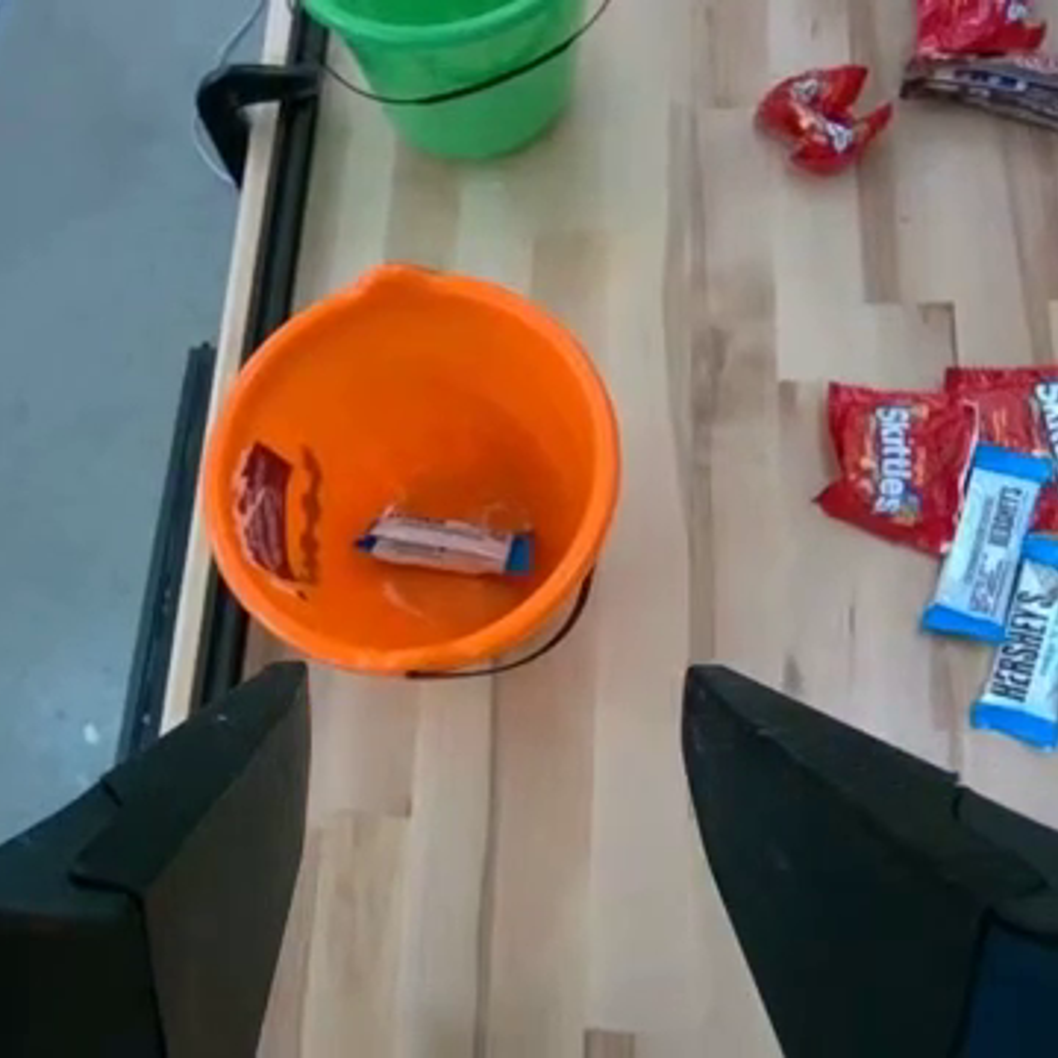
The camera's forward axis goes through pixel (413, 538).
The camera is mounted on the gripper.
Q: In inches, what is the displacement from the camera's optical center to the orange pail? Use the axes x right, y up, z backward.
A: (0.0, 2.5, -18.5)
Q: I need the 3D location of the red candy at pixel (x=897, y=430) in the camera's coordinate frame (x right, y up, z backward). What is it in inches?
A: (9.3, 2.1, -18.2)
